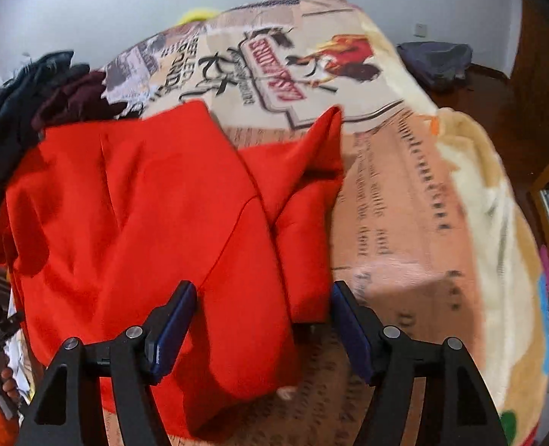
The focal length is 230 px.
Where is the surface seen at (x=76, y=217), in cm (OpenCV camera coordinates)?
(-15.2, -0.5, 13.2)

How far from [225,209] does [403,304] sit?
0.357 feet

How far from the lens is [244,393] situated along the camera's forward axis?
3.42 inches

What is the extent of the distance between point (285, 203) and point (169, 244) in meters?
0.07

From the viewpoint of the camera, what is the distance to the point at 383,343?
0.07 metres

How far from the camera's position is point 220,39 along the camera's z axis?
35.8 cm

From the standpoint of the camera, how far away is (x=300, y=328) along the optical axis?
11.1 centimetres

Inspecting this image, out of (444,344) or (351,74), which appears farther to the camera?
(351,74)

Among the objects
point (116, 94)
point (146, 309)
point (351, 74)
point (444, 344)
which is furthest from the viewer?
point (116, 94)

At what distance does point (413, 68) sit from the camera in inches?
32.47

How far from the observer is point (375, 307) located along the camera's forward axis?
10.3 cm

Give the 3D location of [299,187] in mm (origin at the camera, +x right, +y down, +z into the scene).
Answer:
(16, -22, 144)

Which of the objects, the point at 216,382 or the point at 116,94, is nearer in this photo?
the point at 216,382

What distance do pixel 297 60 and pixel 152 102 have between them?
0.863ft

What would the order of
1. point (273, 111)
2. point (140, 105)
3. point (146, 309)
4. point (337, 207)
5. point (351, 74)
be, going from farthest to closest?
point (140, 105) > point (351, 74) > point (273, 111) > point (337, 207) > point (146, 309)

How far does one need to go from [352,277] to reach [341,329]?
0.110ft

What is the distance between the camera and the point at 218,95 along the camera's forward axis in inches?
9.96

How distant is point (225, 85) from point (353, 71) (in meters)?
0.19

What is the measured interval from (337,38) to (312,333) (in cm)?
47.3

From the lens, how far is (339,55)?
12.12 inches

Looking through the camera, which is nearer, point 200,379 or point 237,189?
point 200,379

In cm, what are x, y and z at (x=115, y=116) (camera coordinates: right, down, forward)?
(-23.3, -16.1, 26.0)

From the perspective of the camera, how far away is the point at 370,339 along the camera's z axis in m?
0.07
